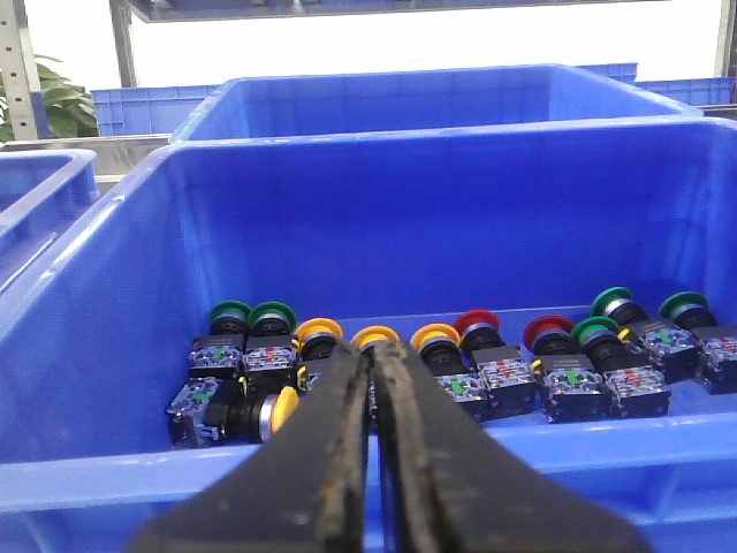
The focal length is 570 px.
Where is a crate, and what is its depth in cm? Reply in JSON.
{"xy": [326, 104], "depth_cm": 69.4}
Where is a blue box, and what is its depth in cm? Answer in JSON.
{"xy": [408, 229], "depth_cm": 44.8}
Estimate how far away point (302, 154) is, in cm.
41.8
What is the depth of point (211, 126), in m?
0.54
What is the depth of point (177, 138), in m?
0.45
